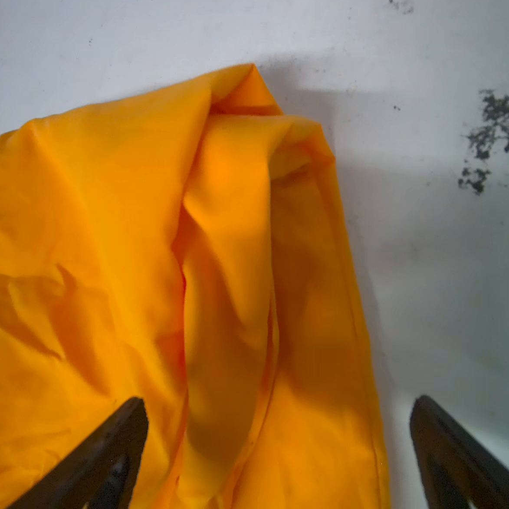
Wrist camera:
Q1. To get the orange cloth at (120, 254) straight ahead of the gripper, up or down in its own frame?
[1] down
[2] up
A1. [2] up

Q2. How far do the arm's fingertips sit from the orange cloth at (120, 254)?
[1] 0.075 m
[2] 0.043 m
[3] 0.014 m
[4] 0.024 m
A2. [1] 0.075 m

